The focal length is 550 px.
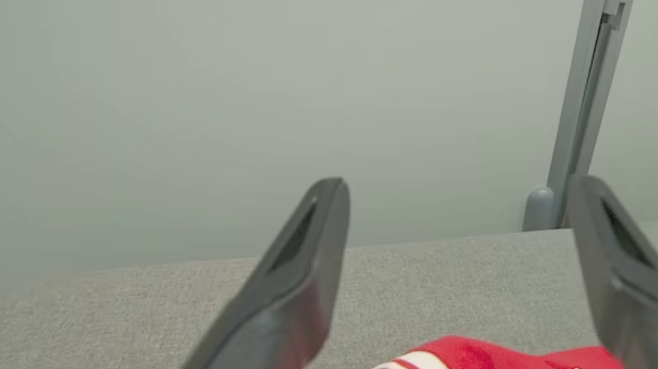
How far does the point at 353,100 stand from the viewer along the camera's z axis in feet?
2.083

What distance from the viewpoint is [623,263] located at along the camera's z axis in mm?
75

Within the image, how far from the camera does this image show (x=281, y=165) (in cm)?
67.6

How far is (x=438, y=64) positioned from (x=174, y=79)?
0.277 m

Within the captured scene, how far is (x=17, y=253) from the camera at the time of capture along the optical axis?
717 mm

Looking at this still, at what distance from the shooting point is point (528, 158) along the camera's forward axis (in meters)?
0.692

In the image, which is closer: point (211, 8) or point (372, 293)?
point (372, 293)

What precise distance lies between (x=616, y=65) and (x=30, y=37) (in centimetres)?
63.6

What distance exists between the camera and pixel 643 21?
23.78 inches

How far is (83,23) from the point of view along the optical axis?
57.8cm

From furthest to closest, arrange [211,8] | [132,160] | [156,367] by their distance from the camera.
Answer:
[132,160] → [211,8] → [156,367]

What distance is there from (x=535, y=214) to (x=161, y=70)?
0.490 metres

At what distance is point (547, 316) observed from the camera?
35.6cm

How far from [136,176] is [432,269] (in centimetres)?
38.6

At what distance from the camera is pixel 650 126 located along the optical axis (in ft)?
2.248

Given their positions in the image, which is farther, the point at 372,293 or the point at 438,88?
the point at 438,88

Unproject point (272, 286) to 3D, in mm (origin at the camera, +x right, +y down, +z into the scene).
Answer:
(-7, 14, 85)

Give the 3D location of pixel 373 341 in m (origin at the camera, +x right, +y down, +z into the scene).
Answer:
(0.029, 0.096, 0.357)

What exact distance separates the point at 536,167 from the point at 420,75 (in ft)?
0.698

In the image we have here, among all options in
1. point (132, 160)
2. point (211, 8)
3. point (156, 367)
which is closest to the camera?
point (156, 367)

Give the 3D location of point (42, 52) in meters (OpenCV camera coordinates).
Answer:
(-0.267, -0.128, 0.593)

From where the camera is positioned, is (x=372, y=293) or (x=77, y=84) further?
(x=77, y=84)

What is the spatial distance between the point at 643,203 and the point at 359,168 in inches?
17.06
